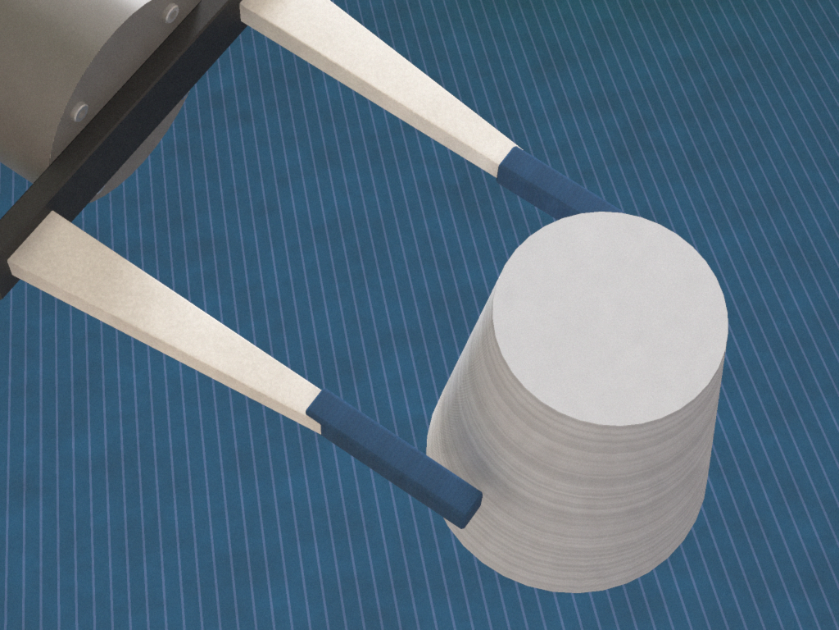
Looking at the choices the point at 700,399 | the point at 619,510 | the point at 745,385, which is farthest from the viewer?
the point at 745,385

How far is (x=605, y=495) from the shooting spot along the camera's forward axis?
39.4 centimetres

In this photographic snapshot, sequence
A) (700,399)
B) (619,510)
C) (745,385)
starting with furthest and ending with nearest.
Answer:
(745,385) > (619,510) > (700,399)

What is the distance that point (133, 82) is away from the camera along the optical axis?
0.436m

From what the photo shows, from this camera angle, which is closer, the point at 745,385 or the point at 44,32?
the point at 44,32

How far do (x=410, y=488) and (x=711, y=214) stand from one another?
1811 millimetres

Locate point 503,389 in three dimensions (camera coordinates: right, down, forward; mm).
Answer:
(18, 15, 380)

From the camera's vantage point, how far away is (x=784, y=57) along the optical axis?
7.920ft

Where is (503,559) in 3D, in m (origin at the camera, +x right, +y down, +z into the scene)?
(0.020, 0.058, 0.432)

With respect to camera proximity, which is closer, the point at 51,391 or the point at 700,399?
the point at 700,399

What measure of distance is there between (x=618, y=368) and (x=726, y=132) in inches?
77.38

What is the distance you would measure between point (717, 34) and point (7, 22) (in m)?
2.121

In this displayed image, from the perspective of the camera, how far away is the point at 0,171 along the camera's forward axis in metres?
2.271

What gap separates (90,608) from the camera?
1.752 m

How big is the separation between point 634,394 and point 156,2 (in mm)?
149

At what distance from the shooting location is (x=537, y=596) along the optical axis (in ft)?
5.738

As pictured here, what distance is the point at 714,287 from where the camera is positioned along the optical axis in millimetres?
382

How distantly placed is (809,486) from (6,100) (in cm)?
152.2

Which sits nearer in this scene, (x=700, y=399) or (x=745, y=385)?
(x=700, y=399)

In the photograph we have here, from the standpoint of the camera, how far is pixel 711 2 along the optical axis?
2517 mm

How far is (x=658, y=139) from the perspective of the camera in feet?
7.502

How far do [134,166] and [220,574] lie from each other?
1348 mm

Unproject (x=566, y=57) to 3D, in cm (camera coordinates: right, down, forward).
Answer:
(19.6, -34.3, 242.7)
